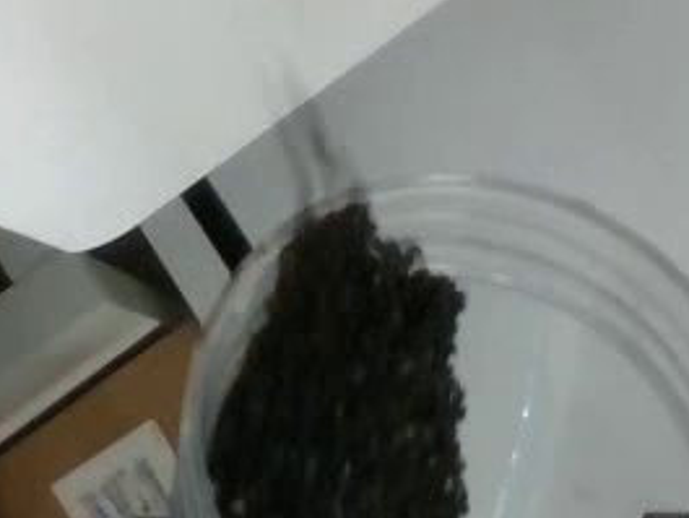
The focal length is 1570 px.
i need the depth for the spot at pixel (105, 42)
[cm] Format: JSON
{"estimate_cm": 53.9}
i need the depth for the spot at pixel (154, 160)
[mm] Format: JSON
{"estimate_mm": 660}
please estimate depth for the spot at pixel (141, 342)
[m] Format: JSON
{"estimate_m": 1.209}
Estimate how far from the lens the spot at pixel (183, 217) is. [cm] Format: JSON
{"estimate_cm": 106.7}
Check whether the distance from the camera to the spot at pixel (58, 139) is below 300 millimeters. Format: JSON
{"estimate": false}
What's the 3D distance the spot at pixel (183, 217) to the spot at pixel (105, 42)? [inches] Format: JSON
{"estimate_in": 20.9}
